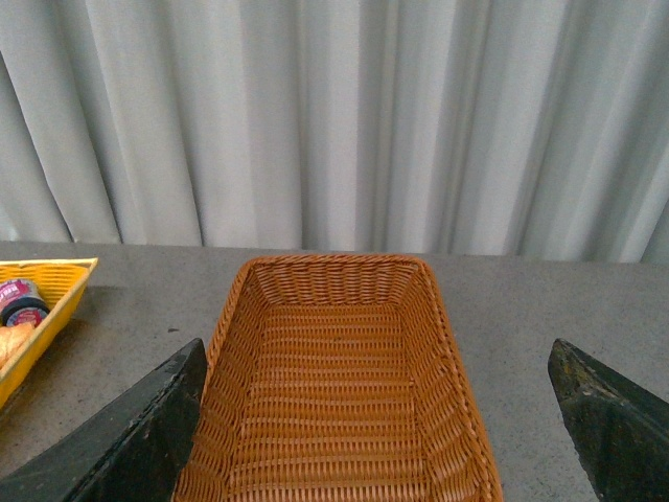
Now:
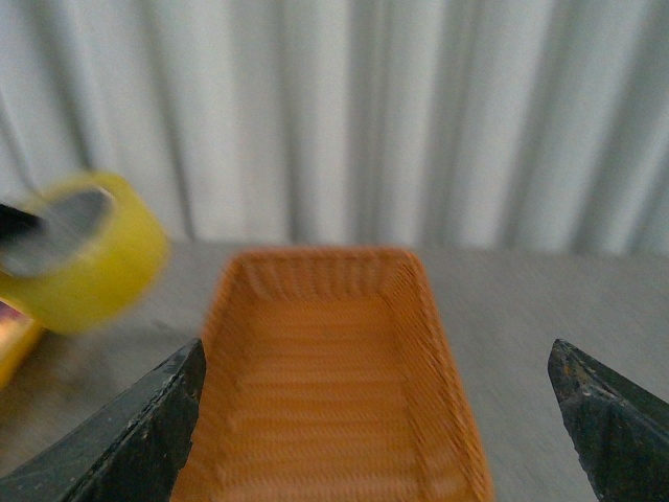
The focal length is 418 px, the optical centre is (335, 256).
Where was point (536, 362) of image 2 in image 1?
hidden
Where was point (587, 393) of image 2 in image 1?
on the gripper
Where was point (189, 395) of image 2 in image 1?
on the gripper
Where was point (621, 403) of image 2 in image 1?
on the gripper
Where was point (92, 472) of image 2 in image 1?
on the gripper
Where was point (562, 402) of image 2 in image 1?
on the gripper
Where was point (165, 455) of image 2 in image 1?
on the gripper
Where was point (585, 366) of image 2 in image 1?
on the gripper
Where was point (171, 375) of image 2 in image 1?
on the gripper
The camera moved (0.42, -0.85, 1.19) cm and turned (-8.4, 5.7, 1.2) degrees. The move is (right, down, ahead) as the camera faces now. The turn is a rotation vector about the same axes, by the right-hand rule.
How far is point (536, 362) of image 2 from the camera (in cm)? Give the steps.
In image 1: hidden, so can't triangulate
Depth ≈ 44.4 cm
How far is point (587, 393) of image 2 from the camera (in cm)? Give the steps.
In image 1: it moves with the camera, so can't triangulate
Depth ≈ 8.5 cm
